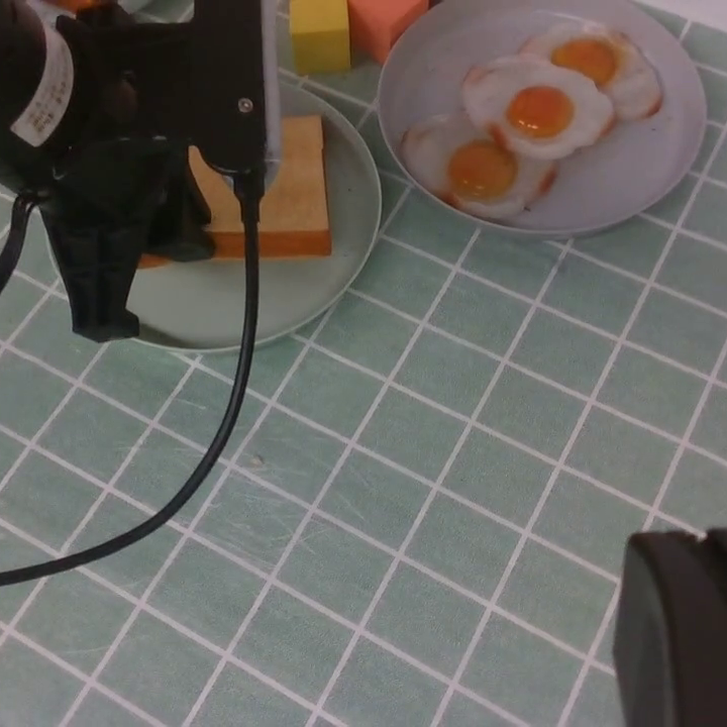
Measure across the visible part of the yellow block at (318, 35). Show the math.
Physical size ≈ 3.4 cm
Opposite edges: (291, 37), (348, 34)
Size in the image = √((348 − 291)² + (37 − 34)²) = 57 px
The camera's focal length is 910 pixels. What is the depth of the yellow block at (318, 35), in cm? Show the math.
Distance = focal length × physical size ÷ size in the image = 910 × 3.4 ÷ 57 = 54.3 cm
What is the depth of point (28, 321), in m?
0.51
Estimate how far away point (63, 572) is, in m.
0.45
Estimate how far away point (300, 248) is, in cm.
48.7
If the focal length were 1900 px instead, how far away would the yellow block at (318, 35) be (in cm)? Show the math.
Distance = focal length × physical size ÷ size in the image = 1900 × 3.4 ÷ 57 = 113.3 cm
